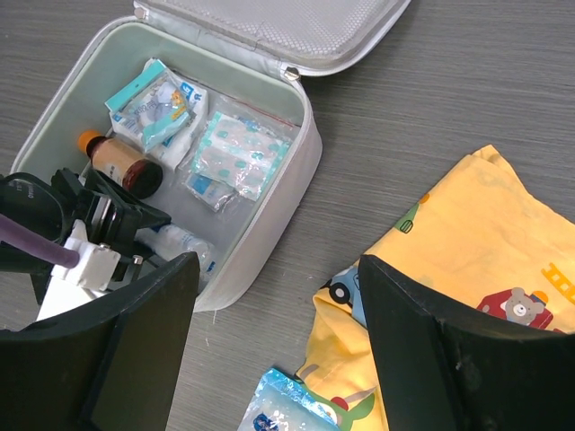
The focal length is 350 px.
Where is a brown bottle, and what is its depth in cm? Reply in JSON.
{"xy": [140, 175], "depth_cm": 36.1}
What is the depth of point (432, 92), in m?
0.357
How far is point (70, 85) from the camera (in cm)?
35.8
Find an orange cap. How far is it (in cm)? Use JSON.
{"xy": [88, 135], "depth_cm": 39.0}
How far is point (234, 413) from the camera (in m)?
0.332
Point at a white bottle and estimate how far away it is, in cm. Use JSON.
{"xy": [172, 241], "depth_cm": 31.8}
